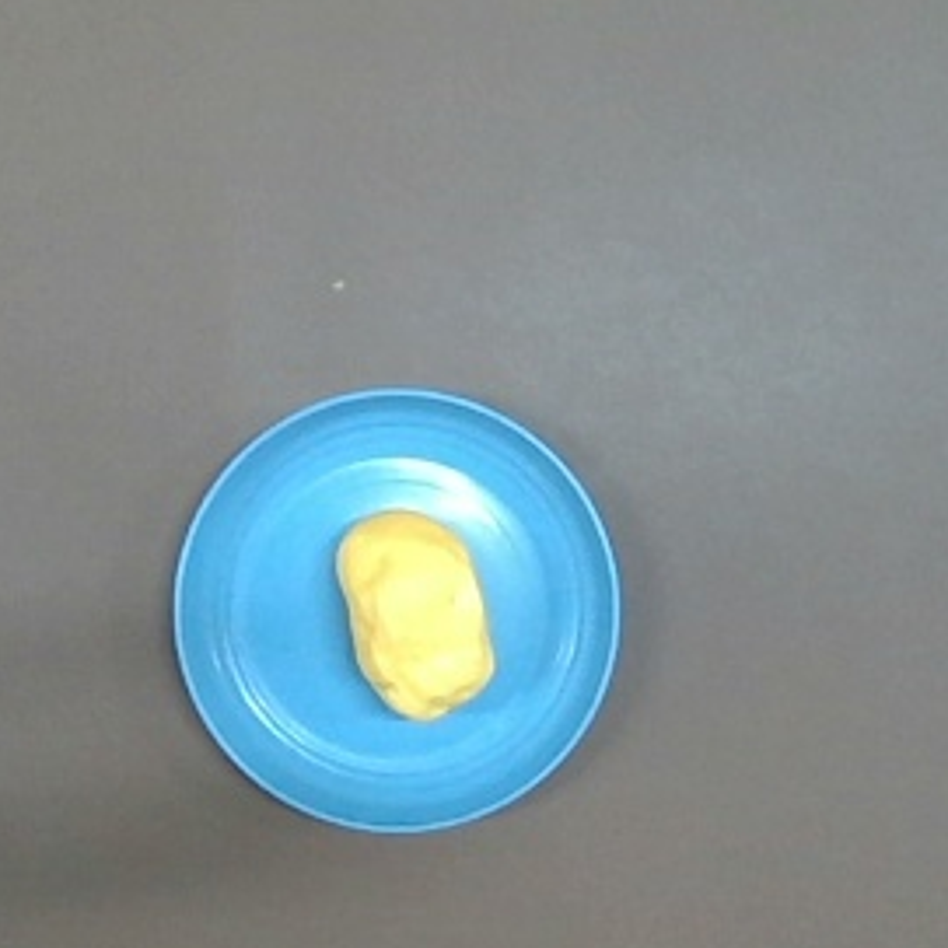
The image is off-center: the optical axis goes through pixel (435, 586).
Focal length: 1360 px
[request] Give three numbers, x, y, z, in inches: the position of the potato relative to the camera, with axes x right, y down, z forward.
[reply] (-0.4, 0.5, 22.6)
